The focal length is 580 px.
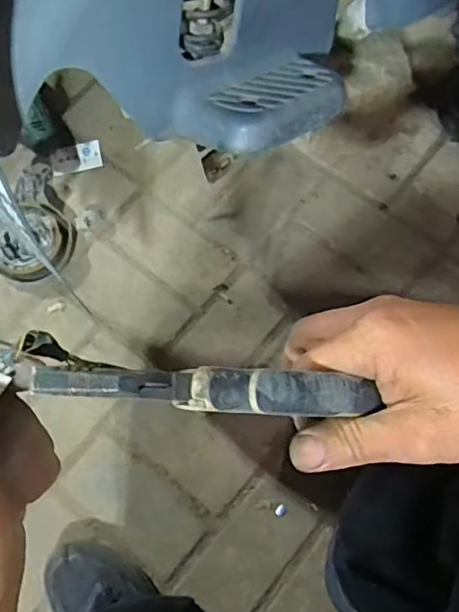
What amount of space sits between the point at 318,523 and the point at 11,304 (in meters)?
0.51

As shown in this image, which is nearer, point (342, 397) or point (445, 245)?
point (342, 397)

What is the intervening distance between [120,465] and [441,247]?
0.55 m

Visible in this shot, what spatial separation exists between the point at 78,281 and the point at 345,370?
0.64m

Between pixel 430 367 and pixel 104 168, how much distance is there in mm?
742

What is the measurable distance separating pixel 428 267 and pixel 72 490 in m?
0.58

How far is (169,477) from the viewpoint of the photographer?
29.02 inches

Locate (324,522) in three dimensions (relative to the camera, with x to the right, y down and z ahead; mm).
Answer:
(117, 272, 727)

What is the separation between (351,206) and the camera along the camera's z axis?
0.86 meters

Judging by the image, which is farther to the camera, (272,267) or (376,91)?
(272,267)

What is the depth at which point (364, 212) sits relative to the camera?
2.815 feet

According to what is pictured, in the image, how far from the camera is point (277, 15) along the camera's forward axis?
58.7 cm

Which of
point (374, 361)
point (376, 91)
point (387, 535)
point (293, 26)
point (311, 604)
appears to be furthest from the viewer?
point (376, 91)

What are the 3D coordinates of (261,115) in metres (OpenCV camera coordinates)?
(0.026, -0.164, 0.511)

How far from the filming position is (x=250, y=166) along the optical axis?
88.6 cm

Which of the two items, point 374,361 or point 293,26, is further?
point 293,26

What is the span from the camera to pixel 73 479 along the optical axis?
0.72 metres

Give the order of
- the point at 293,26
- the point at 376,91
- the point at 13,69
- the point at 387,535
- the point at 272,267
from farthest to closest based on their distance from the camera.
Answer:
the point at 272,267
the point at 376,91
the point at 293,26
the point at 387,535
the point at 13,69

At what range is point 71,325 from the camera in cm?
81.2

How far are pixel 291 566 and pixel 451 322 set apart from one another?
0.56m

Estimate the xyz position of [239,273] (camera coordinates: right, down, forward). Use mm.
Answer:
(13, -46, 840)

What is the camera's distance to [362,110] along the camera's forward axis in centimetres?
78.5

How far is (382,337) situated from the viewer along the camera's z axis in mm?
247
